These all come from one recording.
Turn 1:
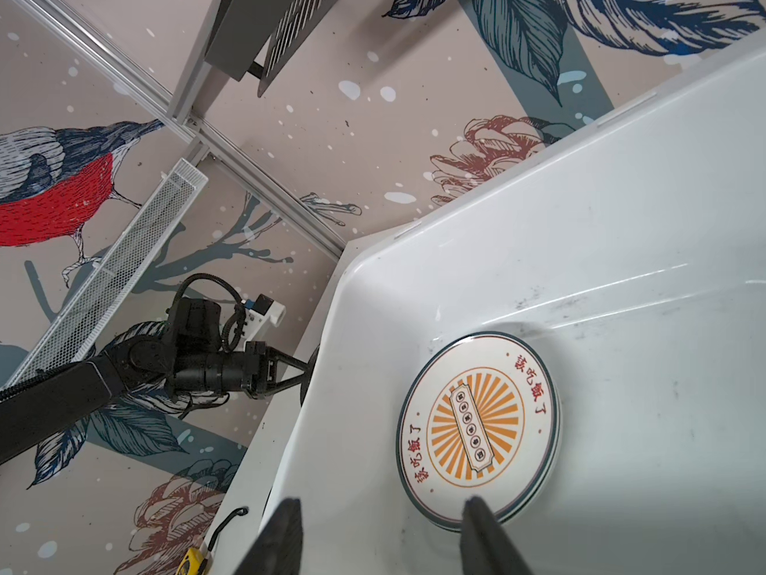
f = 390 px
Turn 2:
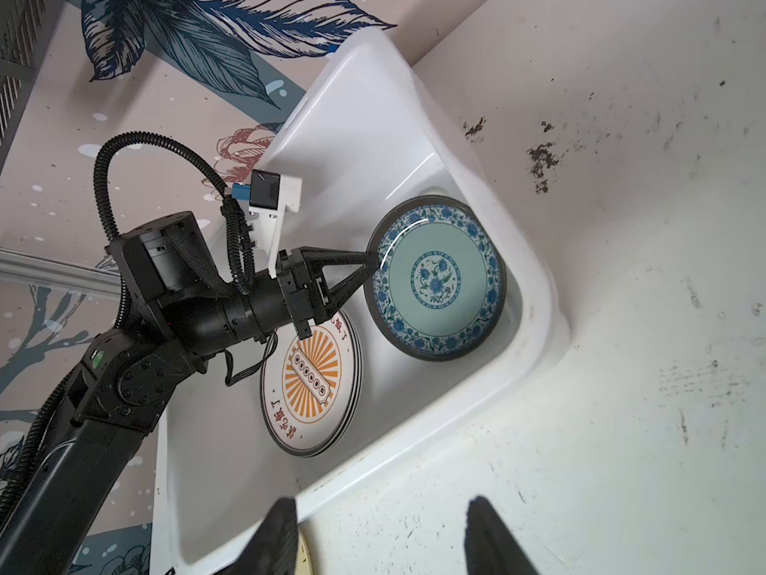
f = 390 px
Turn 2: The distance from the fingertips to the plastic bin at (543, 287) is 13.9 cm.
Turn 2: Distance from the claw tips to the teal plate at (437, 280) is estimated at 30.3 cm.
